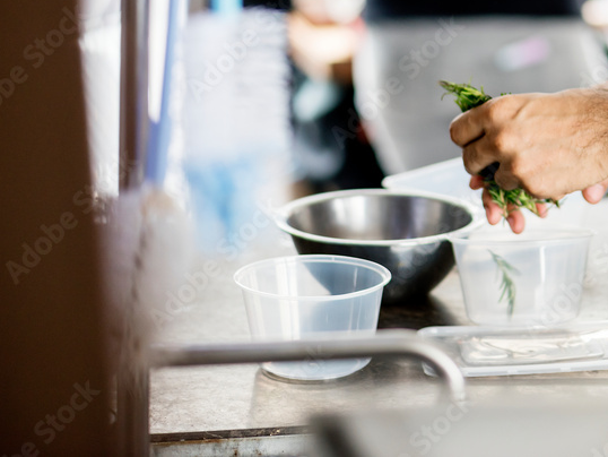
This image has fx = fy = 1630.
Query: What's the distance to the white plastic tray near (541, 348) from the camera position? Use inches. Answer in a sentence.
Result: The distance from the camera to the white plastic tray near (541, 348) is 50 in.
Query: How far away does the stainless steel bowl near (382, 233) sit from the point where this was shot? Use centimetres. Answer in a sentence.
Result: Relative to the camera, the stainless steel bowl near (382, 233) sits at a depth of 143 cm.
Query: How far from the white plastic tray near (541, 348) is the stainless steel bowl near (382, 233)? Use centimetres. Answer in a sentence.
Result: distance from the stainless steel bowl near (382, 233) to the white plastic tray near (541, 348) is roughly 23 cm
